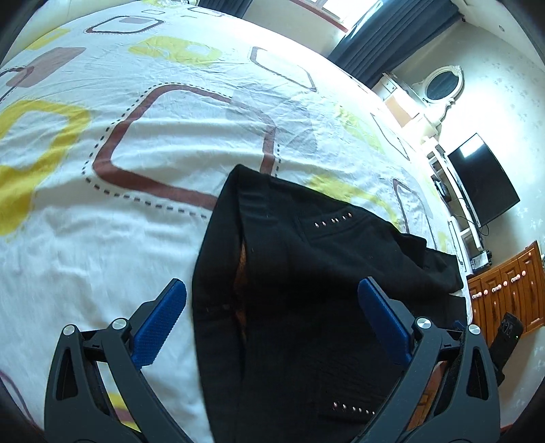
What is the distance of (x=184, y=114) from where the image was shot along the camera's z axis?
0.789ft

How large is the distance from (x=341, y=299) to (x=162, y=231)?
183 mm

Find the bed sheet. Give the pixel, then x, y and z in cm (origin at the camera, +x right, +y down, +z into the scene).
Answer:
(136, 143), at (-15.0, -8.6, 18.7)

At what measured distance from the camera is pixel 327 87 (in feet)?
2.071

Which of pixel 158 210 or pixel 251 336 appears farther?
pixel 158 210

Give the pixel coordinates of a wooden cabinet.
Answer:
(504, 290)

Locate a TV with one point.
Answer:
(484, 181)

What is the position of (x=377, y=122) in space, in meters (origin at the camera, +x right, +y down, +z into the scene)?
(0.452, -0.420, 0.749)

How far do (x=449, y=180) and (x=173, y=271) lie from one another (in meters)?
2.202

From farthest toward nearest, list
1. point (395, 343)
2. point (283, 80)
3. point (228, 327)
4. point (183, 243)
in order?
point (283, 80), point (183, 243), point (228, 327), point (395, 343)

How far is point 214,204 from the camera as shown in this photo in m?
0.204

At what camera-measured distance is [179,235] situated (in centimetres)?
17.2

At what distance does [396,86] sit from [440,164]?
122.9 cm

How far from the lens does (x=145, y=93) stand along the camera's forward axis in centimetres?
22.4

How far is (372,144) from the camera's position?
0.546 m

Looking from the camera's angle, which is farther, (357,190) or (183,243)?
(357,190)

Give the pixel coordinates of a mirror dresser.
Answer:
(439, 85)

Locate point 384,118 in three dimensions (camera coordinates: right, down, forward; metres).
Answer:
(0.607, -0.557, 0.924)

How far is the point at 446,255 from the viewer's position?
492 mm

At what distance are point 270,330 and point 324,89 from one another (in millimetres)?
712

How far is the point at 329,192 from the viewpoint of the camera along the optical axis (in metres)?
0.308
